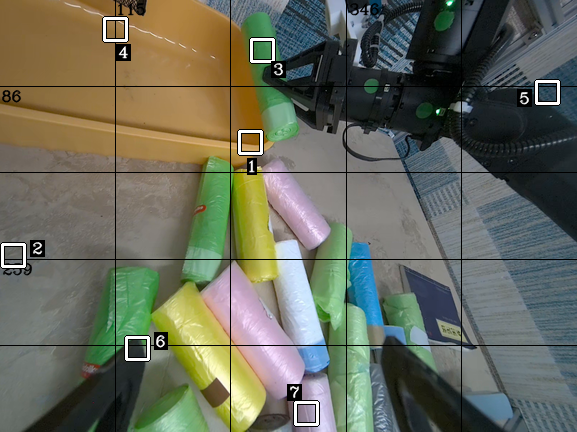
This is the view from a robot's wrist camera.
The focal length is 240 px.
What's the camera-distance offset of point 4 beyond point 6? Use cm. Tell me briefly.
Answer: About 22.4 cm further away.
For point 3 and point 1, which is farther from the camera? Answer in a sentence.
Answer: I'd go with point 1.
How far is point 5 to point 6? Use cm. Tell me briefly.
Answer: 88.8 cm or so.
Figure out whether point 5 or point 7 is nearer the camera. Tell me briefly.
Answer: Looks like point 7.
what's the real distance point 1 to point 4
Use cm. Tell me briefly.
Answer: ~23.6 cm
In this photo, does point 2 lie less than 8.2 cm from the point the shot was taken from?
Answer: No.
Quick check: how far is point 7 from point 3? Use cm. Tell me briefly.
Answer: Straight line: 39.0 cm.
